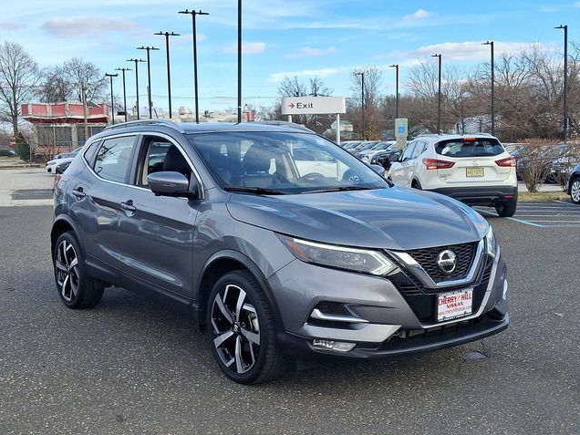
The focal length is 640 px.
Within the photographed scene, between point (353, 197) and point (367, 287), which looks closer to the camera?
point (367, 287)

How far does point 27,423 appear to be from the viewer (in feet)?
11.8

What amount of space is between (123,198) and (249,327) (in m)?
1.78

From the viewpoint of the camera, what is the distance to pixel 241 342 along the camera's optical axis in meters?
4.05

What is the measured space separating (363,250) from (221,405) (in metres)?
1.25

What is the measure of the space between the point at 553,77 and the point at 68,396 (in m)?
53.9

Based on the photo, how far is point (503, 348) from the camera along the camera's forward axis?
15.5 feet

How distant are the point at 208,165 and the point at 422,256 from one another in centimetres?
170

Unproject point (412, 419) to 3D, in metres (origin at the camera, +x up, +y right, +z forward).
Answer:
(-1.12, 0.68, 3.56)

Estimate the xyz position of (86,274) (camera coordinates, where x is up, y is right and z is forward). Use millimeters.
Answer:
(-504, -1815, 5733)

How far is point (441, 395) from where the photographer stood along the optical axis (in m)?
3.89

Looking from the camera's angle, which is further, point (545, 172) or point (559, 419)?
point (545, 172)

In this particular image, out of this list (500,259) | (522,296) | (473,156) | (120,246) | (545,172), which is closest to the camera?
(500,259)

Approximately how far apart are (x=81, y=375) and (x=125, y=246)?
44.0 inches

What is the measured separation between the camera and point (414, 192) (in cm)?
478

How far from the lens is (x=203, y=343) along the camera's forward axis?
493cm

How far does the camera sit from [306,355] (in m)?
3.61

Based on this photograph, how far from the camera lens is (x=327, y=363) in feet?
12.0

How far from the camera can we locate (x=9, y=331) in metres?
5.33

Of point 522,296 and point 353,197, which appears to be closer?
point 353,197

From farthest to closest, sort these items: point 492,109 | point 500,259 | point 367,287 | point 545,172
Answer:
point 492,109 > point 545,172 > point 500,259 > point 367,287

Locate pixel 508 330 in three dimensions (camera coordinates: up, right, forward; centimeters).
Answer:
(-91, 175, 515)

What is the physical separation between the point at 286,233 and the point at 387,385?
3.98 feet
